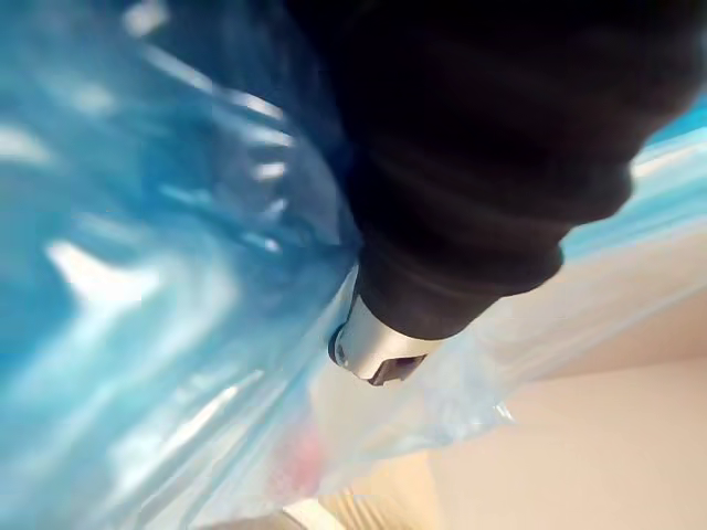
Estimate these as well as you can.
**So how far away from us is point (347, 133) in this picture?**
7.5 centimetres

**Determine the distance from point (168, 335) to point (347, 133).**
7.6 centimetres

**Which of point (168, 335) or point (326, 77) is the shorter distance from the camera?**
point (326, 77)

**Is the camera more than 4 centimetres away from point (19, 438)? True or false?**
true

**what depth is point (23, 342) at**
7.8 centimetres

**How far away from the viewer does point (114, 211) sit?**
8.3 centimetres

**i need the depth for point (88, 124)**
8.1 centimetres

